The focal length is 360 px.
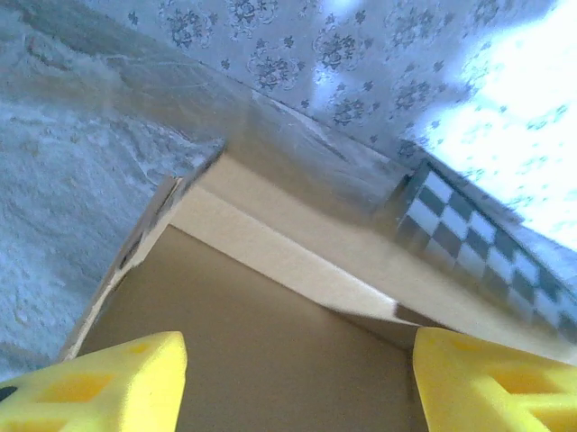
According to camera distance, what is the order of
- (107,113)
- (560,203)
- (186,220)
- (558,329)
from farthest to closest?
(560,203), (558,329), (107,113), (186,220)

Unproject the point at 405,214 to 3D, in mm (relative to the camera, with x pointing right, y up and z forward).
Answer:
(130, 2, 408)

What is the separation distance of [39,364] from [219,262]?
0.137 m

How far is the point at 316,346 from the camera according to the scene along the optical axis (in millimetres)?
302

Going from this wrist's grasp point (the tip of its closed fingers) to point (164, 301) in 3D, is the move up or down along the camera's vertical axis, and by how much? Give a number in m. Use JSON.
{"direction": "down", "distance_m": 0.027}

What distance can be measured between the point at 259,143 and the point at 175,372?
1.169 feet

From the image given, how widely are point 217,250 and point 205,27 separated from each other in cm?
28.2

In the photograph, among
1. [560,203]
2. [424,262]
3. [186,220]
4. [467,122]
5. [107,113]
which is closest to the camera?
[186,220]

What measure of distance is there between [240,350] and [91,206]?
0.165 metres

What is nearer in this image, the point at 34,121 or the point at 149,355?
the point at 149,355

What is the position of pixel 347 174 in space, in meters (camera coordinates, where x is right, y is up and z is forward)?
(0.072, 0.056, 0.469)

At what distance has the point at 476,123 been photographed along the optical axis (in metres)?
0.489

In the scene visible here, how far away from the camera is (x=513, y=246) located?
48.8 cm

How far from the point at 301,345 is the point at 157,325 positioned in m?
0.118

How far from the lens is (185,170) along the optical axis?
0.347 m

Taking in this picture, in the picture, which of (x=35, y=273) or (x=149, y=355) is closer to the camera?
(x=149, y=355)

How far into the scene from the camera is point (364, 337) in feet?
1.099

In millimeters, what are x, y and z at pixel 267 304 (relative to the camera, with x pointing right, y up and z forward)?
(-22, -75, 300)

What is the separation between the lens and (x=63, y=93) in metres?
0.329

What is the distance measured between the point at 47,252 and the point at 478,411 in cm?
28.0

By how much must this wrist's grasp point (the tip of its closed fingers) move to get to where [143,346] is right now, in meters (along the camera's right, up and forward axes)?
(-0.035, 0.005, -0.012)

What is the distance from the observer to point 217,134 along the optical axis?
395 mm

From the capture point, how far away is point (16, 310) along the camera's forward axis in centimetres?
22.2

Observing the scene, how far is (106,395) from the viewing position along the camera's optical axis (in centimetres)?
6.1

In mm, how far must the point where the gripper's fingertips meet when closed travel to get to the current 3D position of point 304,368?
210

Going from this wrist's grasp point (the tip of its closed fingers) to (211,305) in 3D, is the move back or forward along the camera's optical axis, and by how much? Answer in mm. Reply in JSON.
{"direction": "forward", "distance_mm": 181}
